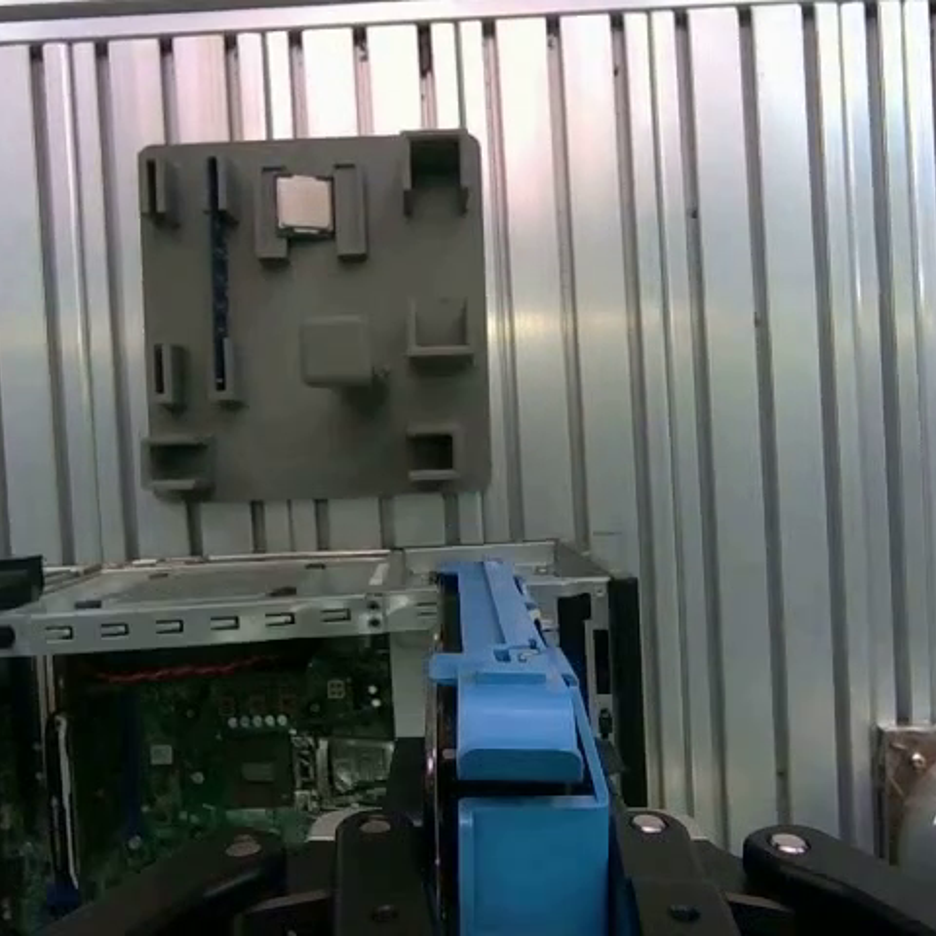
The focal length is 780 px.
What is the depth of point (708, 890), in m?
0.092
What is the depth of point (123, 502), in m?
0.479
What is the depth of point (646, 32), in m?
0.478
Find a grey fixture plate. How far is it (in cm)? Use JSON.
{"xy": [316, 355], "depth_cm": 33.0}
